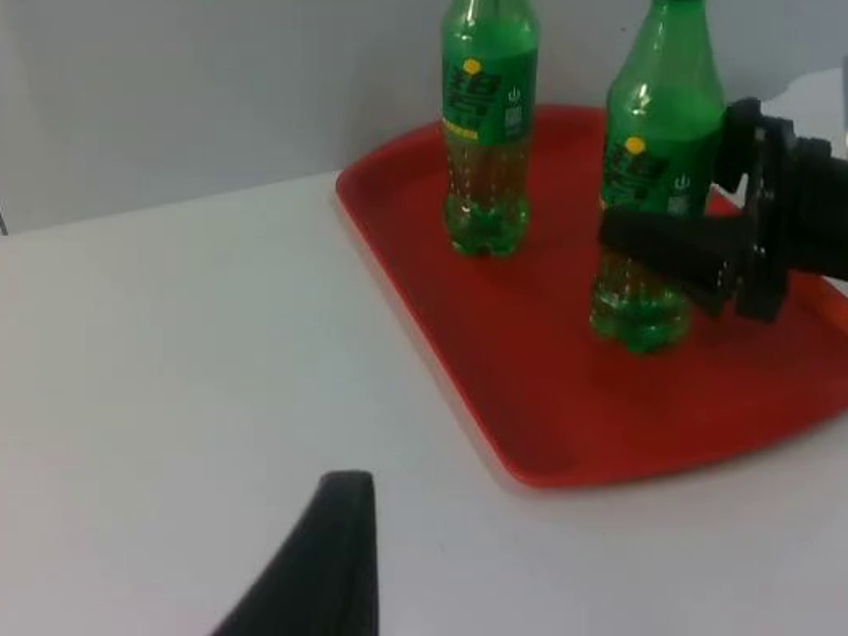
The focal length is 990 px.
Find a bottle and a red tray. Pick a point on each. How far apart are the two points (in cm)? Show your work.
Bottle: pixel (490, 29), depth ≈ 57.9 cm
Red tray: pixel (574, 410), depth ≈ 56.6 cm
Gap in the image plane ≈ 22.6 cm
Depth gap = 57.9 − 56.6 = 1.3 cm
Total distance = √(gap in the image plane² + depth gap²) = √(22.6² + 1.3²) = 22.6 cm
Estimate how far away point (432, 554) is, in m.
0.492
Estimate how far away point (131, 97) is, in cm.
68.5
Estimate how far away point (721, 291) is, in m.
0.491
